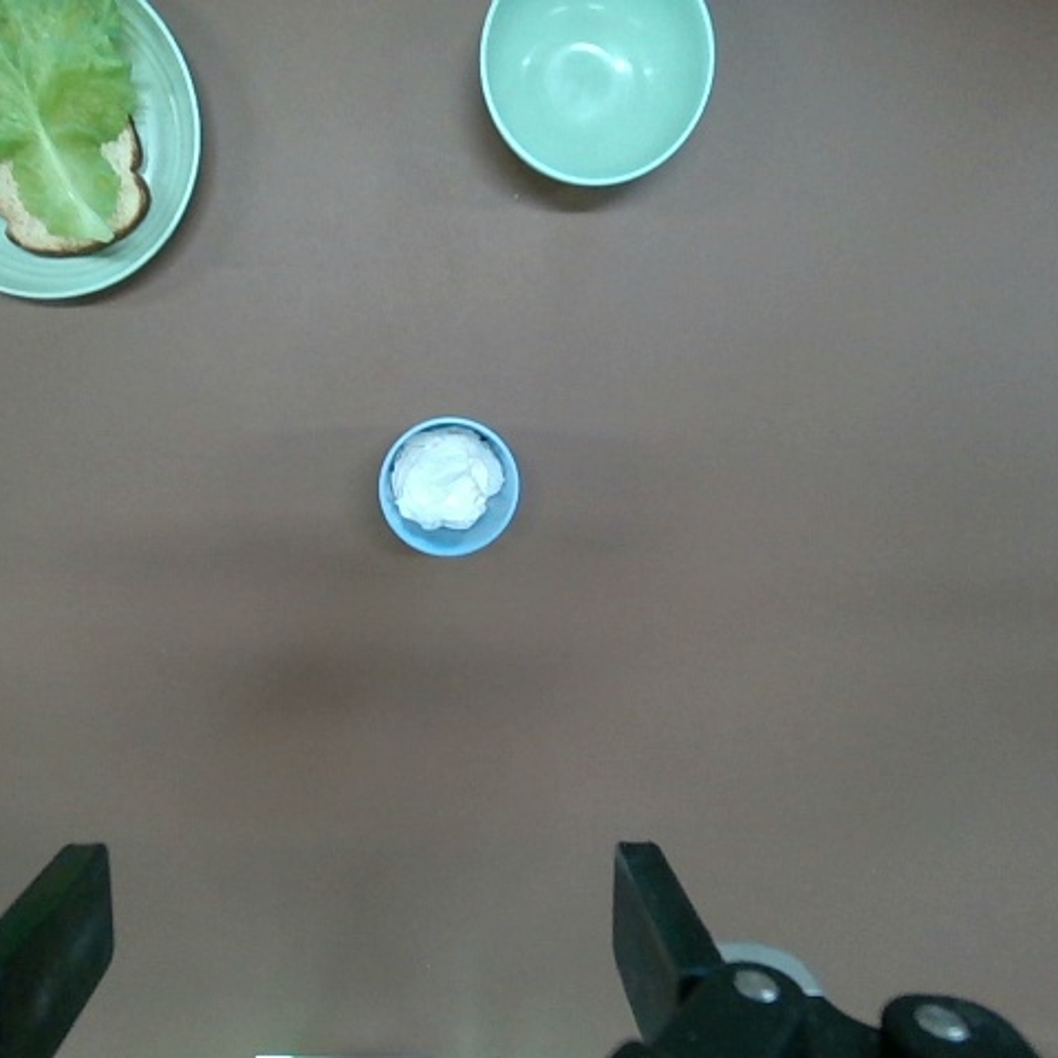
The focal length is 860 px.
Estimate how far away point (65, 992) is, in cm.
13.2
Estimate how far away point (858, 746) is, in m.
0.63
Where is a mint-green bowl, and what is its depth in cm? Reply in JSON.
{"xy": [596, 87], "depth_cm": 52.4}
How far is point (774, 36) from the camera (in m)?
0.53
